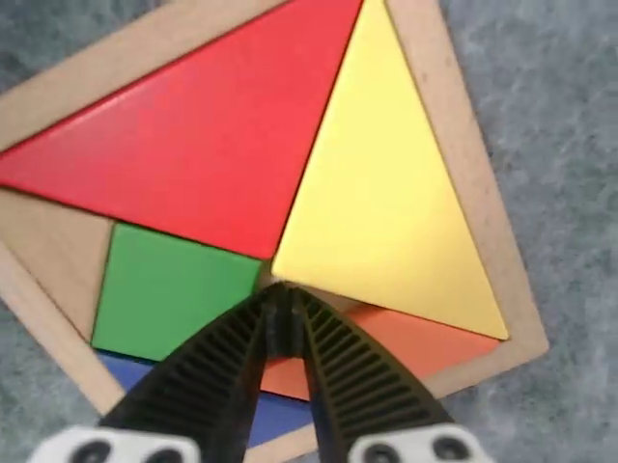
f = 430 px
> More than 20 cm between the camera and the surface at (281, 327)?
no
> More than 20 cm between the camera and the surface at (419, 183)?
no
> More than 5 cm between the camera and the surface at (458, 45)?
yes
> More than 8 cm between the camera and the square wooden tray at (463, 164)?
yes
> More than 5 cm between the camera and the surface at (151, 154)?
yes
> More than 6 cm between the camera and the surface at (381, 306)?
yes
